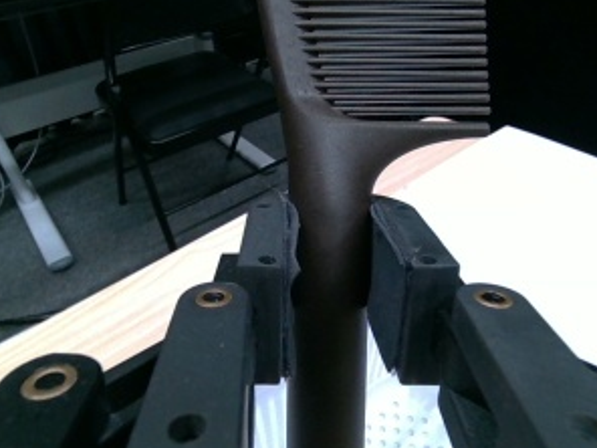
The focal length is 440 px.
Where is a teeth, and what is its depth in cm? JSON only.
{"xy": [394, 45], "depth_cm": 10.1}
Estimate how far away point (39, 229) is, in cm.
133.6
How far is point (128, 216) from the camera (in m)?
1.436
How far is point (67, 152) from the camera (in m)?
1.752
